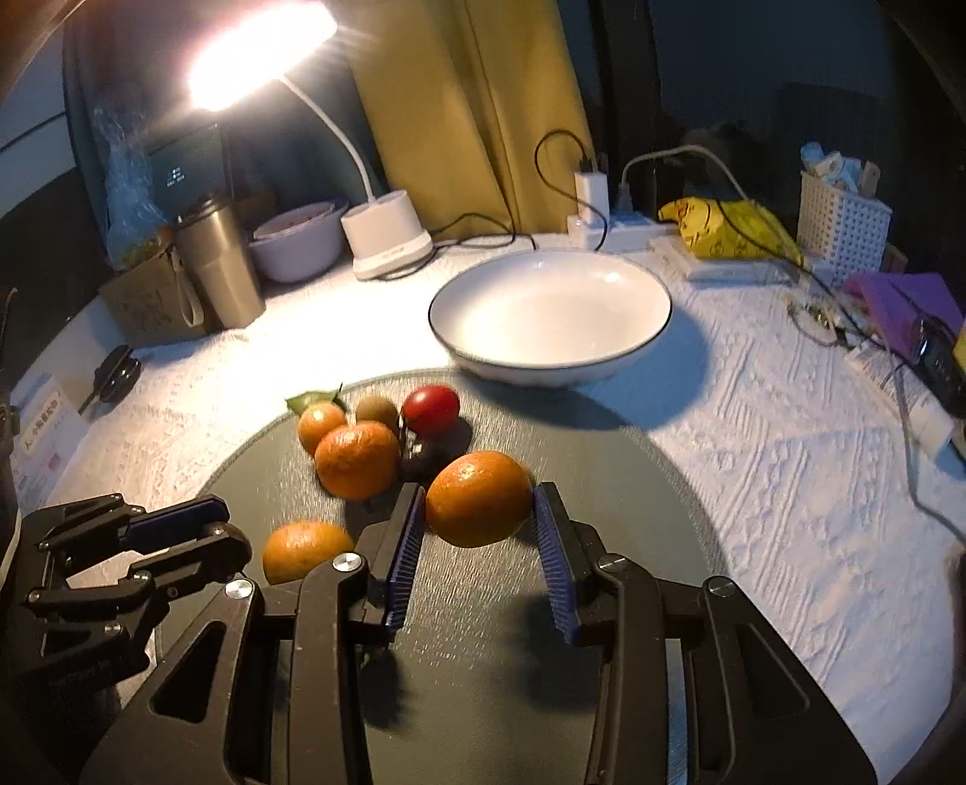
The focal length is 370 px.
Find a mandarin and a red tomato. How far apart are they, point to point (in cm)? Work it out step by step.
Mandarin: pixel (480, 499), depth ≈ 11.1 cm
Red tomato: pixel (430, 411), depth ≈ 19.6 cm
Gap in the image plane ≈ 3.5 cm
Depth gap = 19.6 − 11.1 = 8.5 cm
Total distance = √(gap in the image plane² + depth gap²) = √(3.5² + 8.5²) = 9.2 cm
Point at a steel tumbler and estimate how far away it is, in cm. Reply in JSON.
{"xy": [221, 266], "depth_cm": 32.1}
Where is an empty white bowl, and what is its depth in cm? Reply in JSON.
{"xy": [640, 345], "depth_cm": 19.5}
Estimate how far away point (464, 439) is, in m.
0.207
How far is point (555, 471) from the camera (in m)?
0.181
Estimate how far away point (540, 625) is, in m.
0.126
